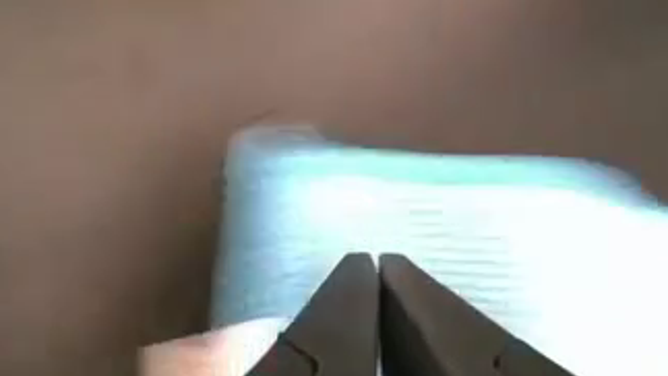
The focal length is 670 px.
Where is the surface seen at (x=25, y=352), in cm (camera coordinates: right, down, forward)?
(-5.3, 2.8, 11.4)

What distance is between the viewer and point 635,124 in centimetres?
13.9

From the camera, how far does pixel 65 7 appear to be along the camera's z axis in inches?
4.61

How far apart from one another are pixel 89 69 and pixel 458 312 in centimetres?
7.7

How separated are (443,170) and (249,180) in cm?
3.7

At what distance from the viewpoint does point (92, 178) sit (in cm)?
11.7

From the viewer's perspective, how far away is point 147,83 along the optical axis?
120 mm

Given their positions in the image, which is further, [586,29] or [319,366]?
[586,29]

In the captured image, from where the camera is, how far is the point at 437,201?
0.126 m

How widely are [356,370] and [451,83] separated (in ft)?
0.253

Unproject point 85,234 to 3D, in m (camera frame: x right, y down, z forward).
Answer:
(-0.044, 0.008, 0.117)

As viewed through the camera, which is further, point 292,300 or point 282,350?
point 292,300

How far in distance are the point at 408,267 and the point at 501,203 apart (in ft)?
0.118

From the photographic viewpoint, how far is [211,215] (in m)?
0.121

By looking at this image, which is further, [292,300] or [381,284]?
[292,300]

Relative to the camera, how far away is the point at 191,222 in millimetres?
120

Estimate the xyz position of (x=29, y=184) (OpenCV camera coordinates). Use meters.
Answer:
(-0.053, -0.001, 0.115)

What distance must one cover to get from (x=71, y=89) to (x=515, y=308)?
0.091m

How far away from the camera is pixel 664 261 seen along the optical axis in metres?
0.135

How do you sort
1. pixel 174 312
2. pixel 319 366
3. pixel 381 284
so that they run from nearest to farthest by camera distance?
pixel 319 366, pixel 381 284, pixel 174 312

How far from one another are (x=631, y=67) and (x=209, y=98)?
0.283 ft

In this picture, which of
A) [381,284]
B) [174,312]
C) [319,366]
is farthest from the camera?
[174,312]

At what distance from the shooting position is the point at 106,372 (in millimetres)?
116
